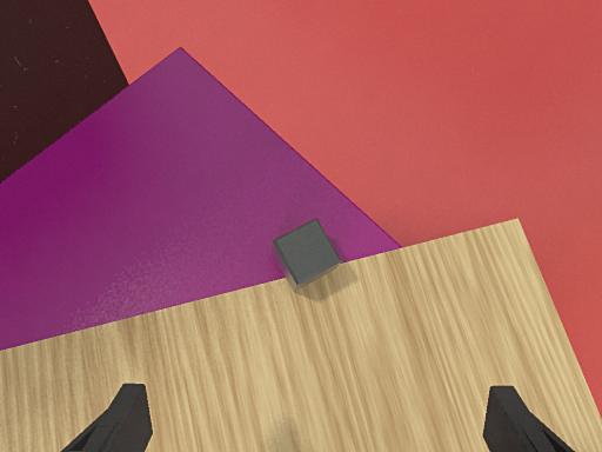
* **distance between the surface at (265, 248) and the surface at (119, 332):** 3 inches
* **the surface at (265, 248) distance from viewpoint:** 10 inches
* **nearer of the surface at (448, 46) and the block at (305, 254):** the block at (305, 254)
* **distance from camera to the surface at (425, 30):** 44 inches
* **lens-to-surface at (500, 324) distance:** 10 inches
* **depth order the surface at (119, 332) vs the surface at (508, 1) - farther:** the surface at (508, 1)
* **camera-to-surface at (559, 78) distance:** 43 inches
